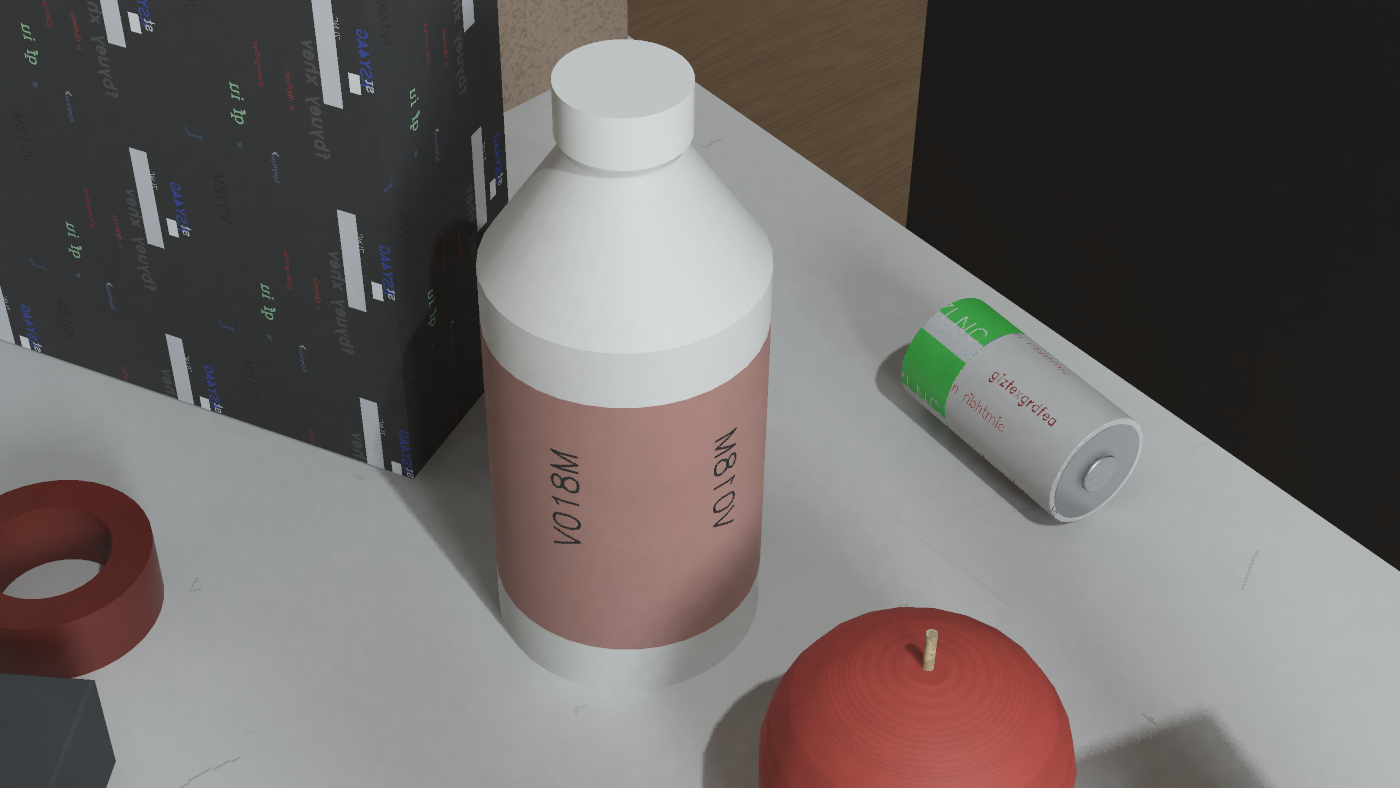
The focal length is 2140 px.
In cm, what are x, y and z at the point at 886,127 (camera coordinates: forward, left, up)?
(230.0, -20.1, 28.7)

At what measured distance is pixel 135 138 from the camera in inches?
21.26

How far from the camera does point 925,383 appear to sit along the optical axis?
0.582 m

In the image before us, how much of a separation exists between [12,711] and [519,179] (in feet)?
0.874

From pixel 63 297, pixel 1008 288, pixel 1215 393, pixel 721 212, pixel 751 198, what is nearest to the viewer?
pixel 721 212

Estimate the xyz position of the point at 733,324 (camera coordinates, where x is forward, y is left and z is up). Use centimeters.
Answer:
(45.9, -0.7, 1.5)

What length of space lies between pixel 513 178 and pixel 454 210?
0.433 feet

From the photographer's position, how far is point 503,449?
1.608 feet

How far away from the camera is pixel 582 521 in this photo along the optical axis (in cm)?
48.6

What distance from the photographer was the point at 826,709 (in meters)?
0.444

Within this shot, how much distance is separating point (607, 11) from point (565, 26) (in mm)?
19

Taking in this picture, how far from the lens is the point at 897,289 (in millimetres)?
643

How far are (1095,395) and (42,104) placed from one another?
0.925ft

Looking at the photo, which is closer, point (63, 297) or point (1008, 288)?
point (63, 297)

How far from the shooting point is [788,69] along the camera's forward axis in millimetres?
2384

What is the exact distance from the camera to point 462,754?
50.7 cm

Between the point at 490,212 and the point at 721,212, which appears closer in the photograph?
the point at 721,212
